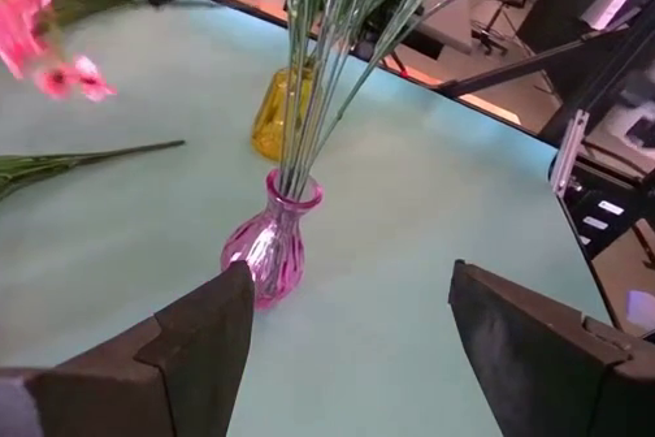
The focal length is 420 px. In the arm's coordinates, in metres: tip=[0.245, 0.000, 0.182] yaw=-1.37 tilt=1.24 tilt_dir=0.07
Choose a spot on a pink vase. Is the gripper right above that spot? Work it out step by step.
Pink vase: pixel (264, 242)
Going straight down, the gripper lands: below the image
Offset right in the image ≈ -0.003 m
Offset up in the image ≈ 0.130 m
Image right, in the arm's axes = (cos(yaw), sin(yaw)) = (cos(-1.37), sin(-1.37)) = (0.199, -0.980)
Image up, in the arm's axes = (-sin(yaw), cos(yaw)) = (0.980, 0.199)
Move = offset right · image right + offset up · image up = -0.003 · (0.199, -0.980) + 0.130 · (0.980, 0.199) = (0.127, 0.029) m
New position = tip + move = (0.245, 0.000) + (0.127, 0.029) = (0.372, 0.029) m
Distance to move = √(0.127² + 0.029²) = 0.130 m
Lined up (within 0.02 m)? 0.130 ≥ 0.02, so no
